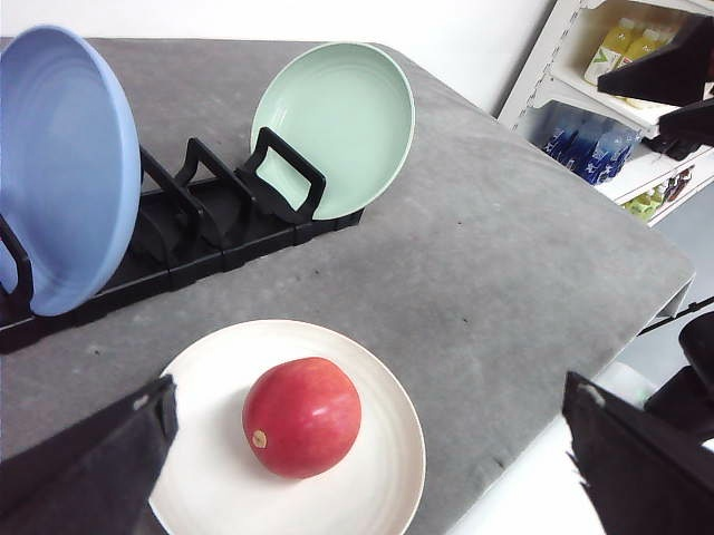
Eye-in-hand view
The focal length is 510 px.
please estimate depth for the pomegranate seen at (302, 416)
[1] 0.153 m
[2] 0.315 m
2
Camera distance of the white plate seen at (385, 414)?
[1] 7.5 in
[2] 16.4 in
2
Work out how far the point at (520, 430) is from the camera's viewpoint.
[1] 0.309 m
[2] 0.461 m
2
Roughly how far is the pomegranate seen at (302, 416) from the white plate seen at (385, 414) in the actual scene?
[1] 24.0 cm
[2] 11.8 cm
2
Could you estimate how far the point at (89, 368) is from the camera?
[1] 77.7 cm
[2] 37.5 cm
2
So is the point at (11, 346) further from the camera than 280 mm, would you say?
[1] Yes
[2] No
1
